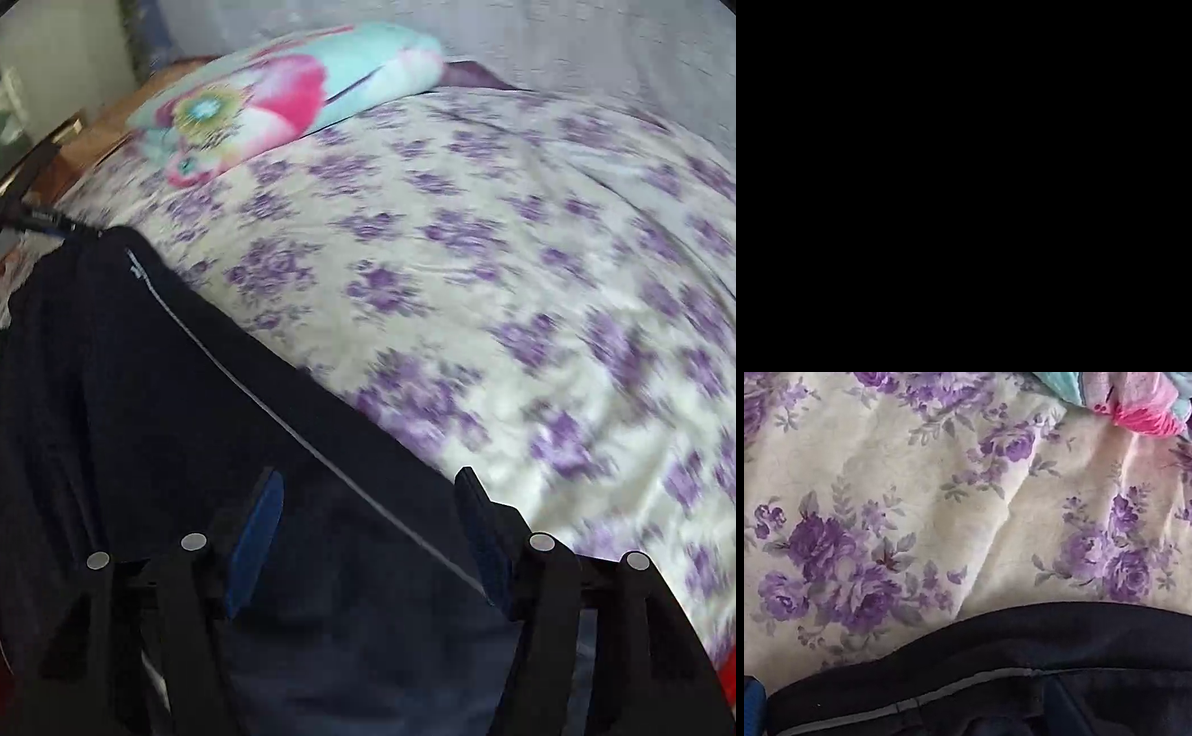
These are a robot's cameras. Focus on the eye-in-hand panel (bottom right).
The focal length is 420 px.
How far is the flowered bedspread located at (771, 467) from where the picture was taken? ~12.7 centimeters.
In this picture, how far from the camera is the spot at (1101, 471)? ~16.3 centimeters.
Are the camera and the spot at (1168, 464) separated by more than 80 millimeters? Yes.
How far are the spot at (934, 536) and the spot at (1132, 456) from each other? ~9.6 centimeters.
